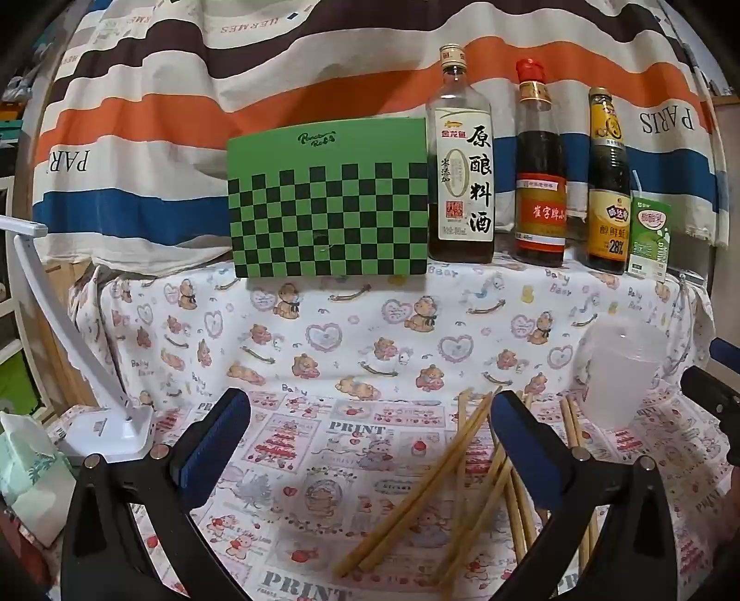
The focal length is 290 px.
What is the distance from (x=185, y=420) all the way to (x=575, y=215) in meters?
0.54

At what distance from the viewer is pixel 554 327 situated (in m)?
0.26

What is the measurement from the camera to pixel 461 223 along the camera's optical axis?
26.3cm

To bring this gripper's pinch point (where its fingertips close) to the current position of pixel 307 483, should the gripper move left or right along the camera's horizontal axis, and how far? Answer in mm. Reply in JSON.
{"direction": "left", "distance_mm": 48}

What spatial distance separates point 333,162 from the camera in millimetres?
203

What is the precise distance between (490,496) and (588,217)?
0.33 metres

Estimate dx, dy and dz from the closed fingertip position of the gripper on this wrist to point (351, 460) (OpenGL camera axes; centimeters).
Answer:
(-1.4, -9.3, -8.5)

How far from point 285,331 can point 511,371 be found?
0.25 m

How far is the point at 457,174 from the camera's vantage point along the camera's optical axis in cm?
24.6

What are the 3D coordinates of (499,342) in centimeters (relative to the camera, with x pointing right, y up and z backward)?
(13.5, -3.5, -27.0)

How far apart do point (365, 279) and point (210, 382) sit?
0.744 feet

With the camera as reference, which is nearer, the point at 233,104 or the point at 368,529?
the point at 368,529

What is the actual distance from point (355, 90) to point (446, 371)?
1.131 feet

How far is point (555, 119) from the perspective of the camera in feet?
0.74

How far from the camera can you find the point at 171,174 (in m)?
0.25

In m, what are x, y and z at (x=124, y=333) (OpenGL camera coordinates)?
(-0.350, -0.036, -0.295)

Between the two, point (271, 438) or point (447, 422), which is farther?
point (447, 422)

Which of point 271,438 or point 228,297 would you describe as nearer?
point 271,438

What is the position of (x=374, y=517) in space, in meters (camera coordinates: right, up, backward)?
(0.005, -0.145, -0.159)

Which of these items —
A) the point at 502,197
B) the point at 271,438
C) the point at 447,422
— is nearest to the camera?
the point at 271,438

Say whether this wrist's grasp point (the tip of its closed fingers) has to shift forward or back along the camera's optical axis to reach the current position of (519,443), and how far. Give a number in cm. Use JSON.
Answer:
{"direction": "back", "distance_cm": 5.4}

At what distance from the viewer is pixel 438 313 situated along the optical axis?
0.27 meters

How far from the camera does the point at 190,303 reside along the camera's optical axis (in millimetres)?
282

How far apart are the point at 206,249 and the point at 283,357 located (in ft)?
0.57

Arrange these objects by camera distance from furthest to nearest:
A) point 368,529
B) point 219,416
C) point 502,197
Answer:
point 502,197, point 368,529, point 219,416

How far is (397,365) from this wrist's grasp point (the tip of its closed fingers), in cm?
15.9

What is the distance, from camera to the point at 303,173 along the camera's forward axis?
0.681 ft
